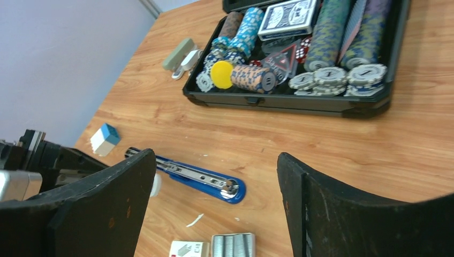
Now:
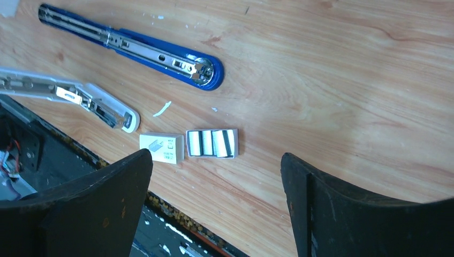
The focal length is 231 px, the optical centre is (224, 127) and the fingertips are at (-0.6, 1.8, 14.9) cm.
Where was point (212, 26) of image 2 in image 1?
[239, 160]
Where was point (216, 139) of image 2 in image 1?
[237, 244]
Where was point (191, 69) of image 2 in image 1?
[222, 184]
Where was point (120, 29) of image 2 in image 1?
[177, 161]
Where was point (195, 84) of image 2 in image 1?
[224, 198]
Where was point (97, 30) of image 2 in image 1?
[161, 162]
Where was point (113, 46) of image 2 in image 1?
[169, 171]
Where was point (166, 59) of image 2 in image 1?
[205, 178]
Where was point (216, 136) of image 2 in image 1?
[237, 241]
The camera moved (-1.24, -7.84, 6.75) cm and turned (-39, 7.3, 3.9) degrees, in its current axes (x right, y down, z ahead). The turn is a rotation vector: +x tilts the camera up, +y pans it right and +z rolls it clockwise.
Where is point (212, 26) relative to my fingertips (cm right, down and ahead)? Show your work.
Same point in image 1: (239, 160)
Lens distortion: small
Without the rotation = (239, 160) rotated by (39, -7.3, -3.9) degrees = (205, -11)
Parallax in y = -11 - 26 = -37 px
Pixels from centre = -11 - 127 = -138 px
Depth = (focal length · move down - pixels from centre · move ahead) / parallax = (231 · (-7.84) - (-138) · 6.75) / (-37) = (-1811.04 - (-931.5)) / (-37) = -879.54 / (-37) = 23.8 cm
Right of the camera = (x - centre x) · depth / focal length = (212 - 224) · 23.8 / 231 = -1.2 cm
Down from the camera = (y - centre y) · depth / focal length = (26 - 127) · 23.8 / 231 = -10.4 cm
From the fingertips = (right, down, depth) - fingertips = (-1.2, -10.4, 23.8) - (-0.6, 1.8, 14.9) = (-0.6, -12.2, 8.9) cm
Between the fingers? no
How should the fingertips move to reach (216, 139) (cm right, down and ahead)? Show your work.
Same point in image 1: (237, 244)
Lens distortion: small
Without the rotation = (237, 244) rotated by (39, -7.3, -3.9) degrees = (209, 77)
Parallax in y = 77 - 139 = -62 px
Pixels from centre = 77 - 127 = -50 px
Depth = (focal length · move down - pixels from centre · move ahead) / parallax = (231 · (-7.84) - (-50) · 6.75) / (-62) = (-1811.04 - (-337.5)) / (-62) = -1473.54 / (-62) = 23.8 cm
Right of the camera = (x - centre x) · depth / focal length = (216 - 224) · 23.8 / 231 = -0.8 cm
Down from the camera = (y - centre y) · depth / focal length = (139 - 127) · 23.8 / 231 = 1.2 cm
From the fingertips = (right, down, depth) - fingertips = (-0.8, 1.2, 23.8) - (-0.6, 1.8, 14.9) = (-0.2, -0.6, 8.9) cm
Between the fingers? no
